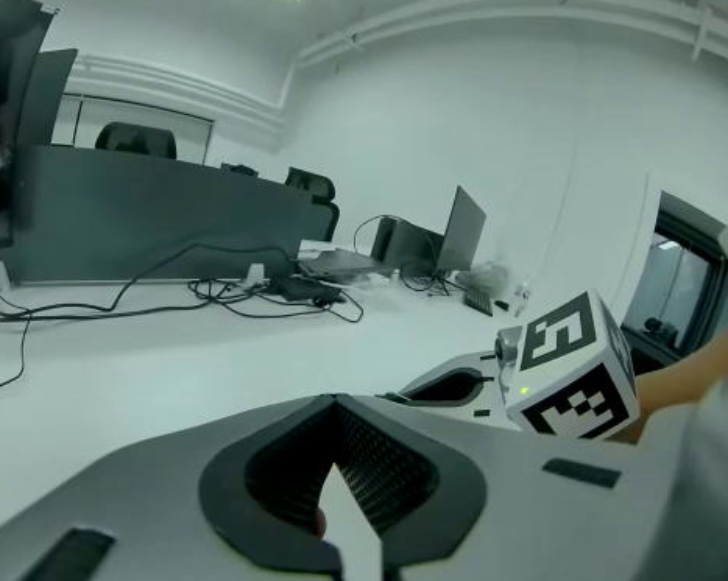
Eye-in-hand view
**What's the depth to pixel [354, 485]?**
Around 0.09 m.

**How far apart are pixel [368, 346] and pixel [209, 189] in real space, point to point?**
Around 0.45 m.

**Is distance camera to pixel [368, 346] smaller than 0.2 m?**
No.

**Pixel [368, 120] nearer to the lens than pixel [477, 86]?**
No.

**how far away is pixel [346, 246] from the camera in this shot**
Around 1.52 m.

**Could you estimate how far pixel [211, 91] is from the camera?**
Around 1.89 m.

